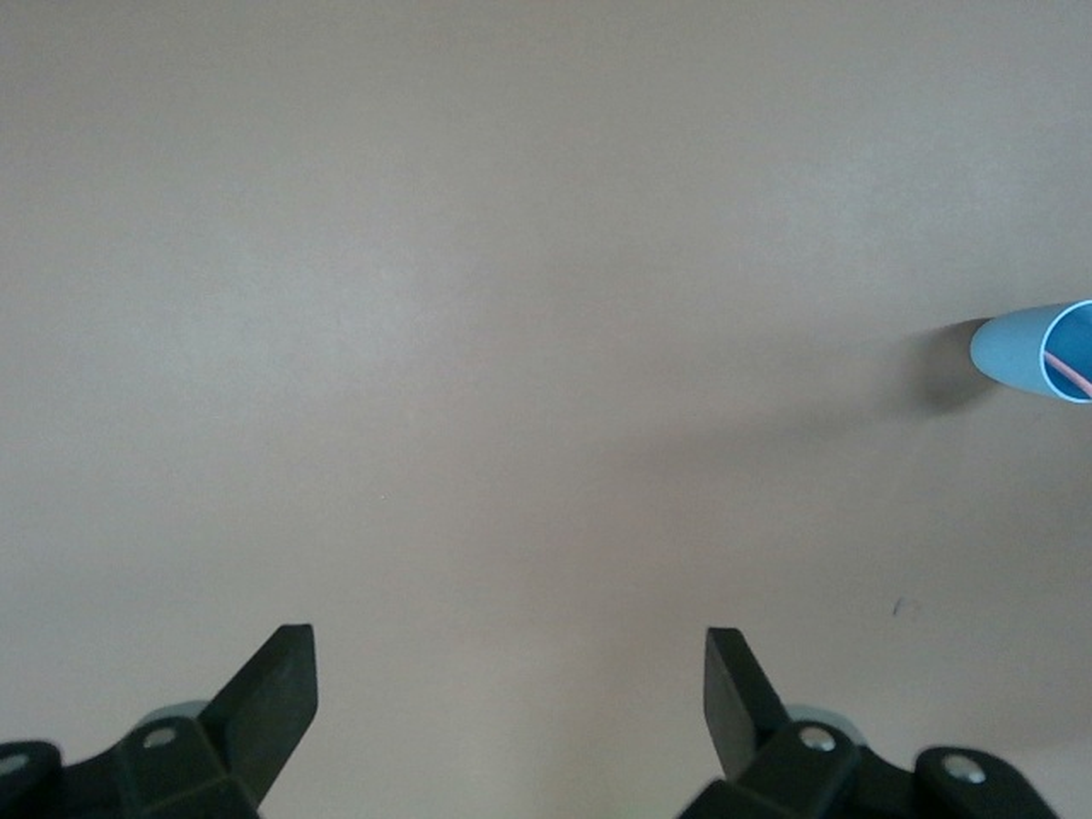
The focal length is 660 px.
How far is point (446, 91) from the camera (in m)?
0.558
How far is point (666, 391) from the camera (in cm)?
59.2
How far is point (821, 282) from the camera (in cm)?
58.1
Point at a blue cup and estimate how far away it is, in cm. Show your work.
Position in the image: (1014, 348)
Endpoints: (1031, 309), (1031, 391)
Size in pixels = 391 - 309 = 82 px
Real size: about 6.7 cm
Depth = focal length * real size / size in pixels = 660 * 6.7 / 82 = 53.9 cm
